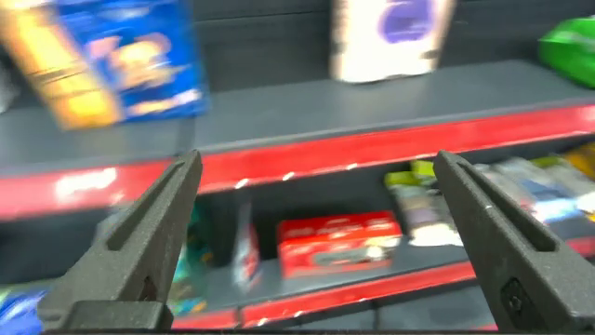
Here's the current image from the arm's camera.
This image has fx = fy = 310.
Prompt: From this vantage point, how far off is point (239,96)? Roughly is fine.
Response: about 45cm

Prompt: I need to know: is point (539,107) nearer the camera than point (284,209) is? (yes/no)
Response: yes

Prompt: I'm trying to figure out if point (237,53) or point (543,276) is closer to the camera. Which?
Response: point (543,276)

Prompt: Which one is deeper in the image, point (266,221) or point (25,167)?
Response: point (266,221)

